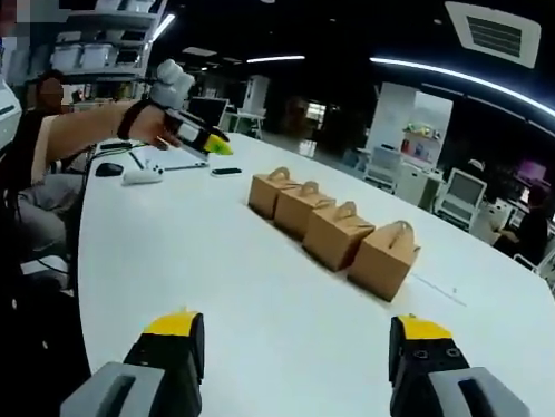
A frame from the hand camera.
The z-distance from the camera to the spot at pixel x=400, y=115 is 436.6 cm.
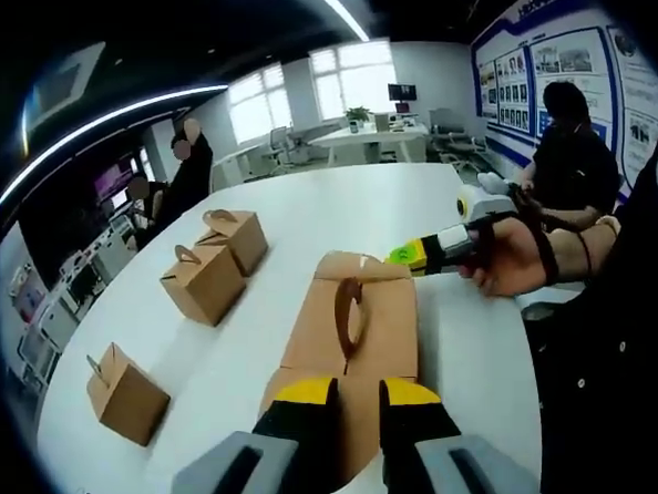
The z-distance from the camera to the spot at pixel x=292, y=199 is 69.6 cm.
